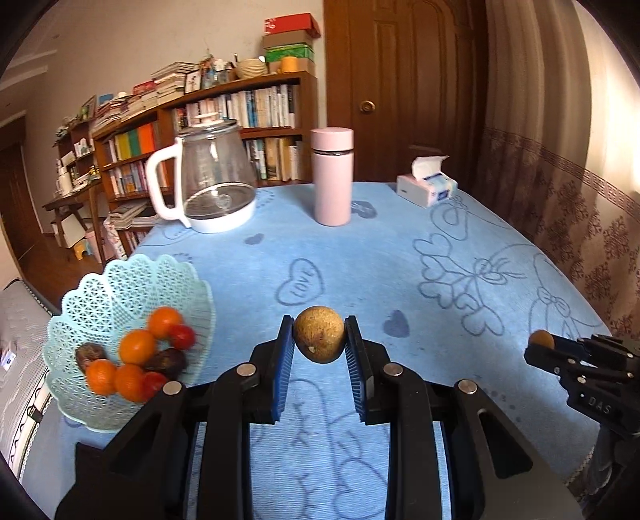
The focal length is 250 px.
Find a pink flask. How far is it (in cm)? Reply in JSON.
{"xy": [332, 154], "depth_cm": 34.5}
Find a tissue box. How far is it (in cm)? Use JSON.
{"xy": [425, 192], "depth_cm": 46.1}
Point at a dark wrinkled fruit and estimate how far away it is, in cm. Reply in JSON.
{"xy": [170, 362], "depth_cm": 17.3}
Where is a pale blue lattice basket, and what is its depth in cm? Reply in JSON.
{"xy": [114, 302], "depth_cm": 22.6}
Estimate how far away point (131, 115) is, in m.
0.954
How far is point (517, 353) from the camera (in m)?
0.195
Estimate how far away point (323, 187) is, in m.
0.382
